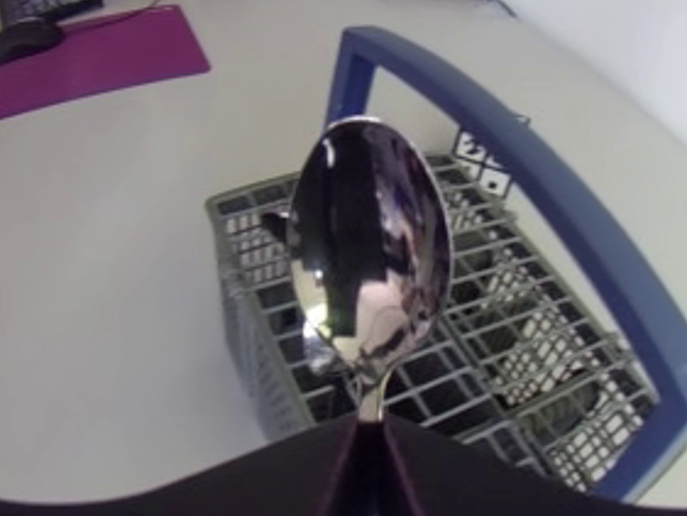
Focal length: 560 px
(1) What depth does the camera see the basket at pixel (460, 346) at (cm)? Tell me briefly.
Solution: 22.5 cm, roughly.
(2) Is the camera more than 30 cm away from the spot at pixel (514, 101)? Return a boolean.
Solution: True
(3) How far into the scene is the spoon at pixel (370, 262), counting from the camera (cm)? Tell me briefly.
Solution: The depth is 11.4 cm.
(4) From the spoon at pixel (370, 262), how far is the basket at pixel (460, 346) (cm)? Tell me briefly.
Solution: Just about 12.4 cm.
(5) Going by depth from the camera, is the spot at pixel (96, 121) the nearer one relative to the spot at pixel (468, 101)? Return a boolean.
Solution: False
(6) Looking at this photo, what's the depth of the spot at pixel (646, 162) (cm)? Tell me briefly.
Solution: The camera is 59.0 cm from the spot at pixel (646, 162).
